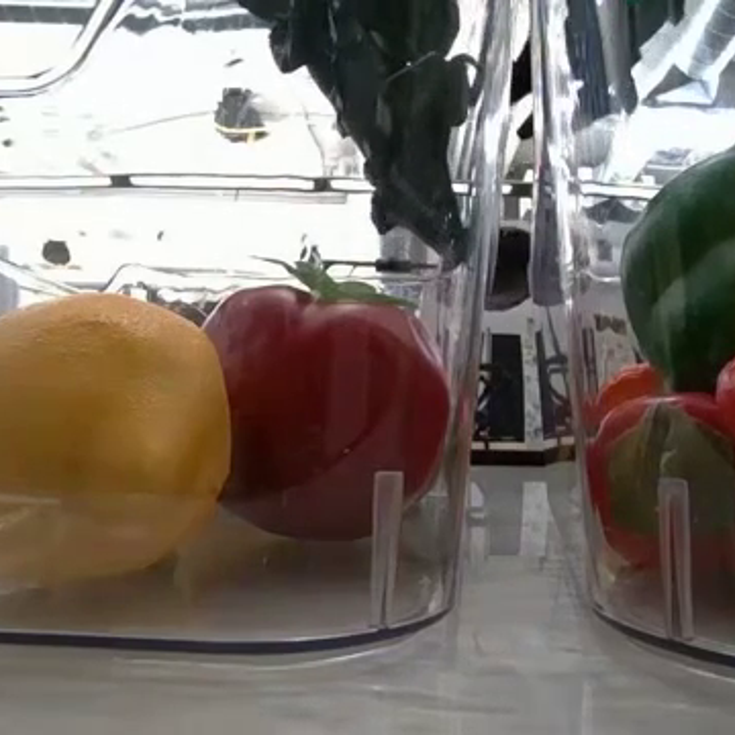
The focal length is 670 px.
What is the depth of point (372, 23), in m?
0.509
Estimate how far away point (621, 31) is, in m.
0.479
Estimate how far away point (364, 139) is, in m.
0.468
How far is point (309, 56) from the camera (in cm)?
48.5
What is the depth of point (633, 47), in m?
0.499
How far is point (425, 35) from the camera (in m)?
0.506
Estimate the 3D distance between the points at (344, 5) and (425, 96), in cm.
14.2
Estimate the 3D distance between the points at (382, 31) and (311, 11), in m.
0.056
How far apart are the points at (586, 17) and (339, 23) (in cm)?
17.2
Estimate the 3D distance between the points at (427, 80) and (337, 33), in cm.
11.9
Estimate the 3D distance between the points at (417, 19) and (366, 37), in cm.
4.5
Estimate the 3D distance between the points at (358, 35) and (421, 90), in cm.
11.9
